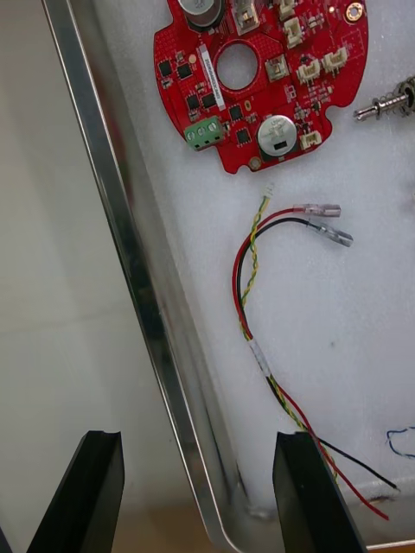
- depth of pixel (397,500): 20.3 centimeters
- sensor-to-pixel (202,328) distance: 18.6 centimeters
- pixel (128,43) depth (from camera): 15.5 centimeters
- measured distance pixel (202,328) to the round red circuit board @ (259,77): 12.4 centimeters
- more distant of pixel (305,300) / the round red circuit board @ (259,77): pixel (305,300)
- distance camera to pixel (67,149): 17.3 centimeters
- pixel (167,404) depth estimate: 16.8 centimeters
